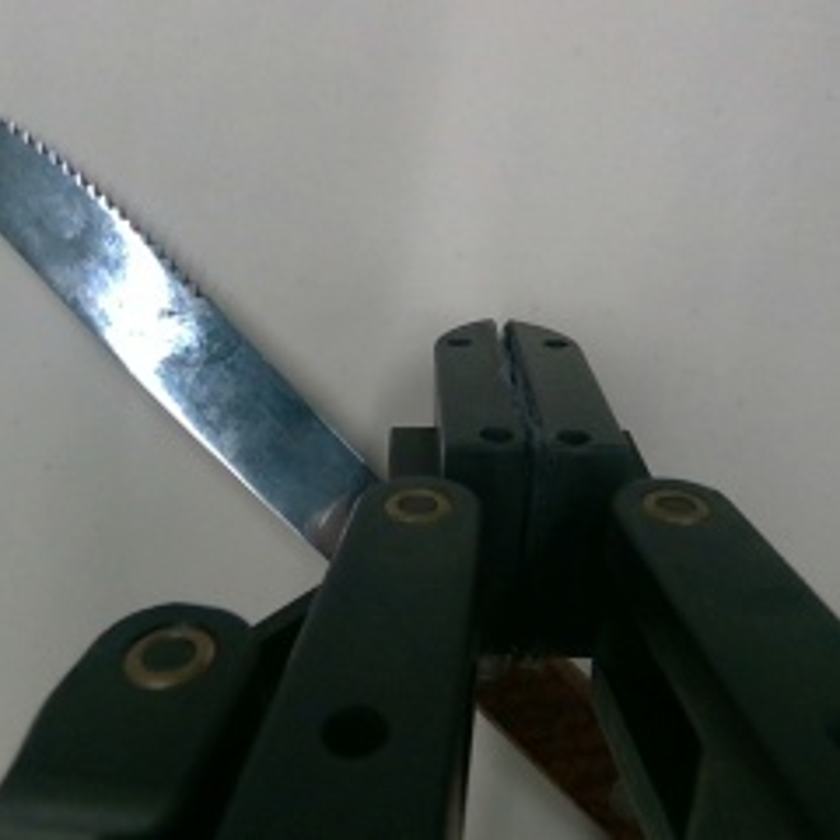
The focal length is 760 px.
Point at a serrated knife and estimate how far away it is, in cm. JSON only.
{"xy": [141, 316], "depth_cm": 10.8}
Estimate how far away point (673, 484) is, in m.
0.079
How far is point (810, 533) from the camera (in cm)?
11.1
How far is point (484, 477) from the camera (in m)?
0.080
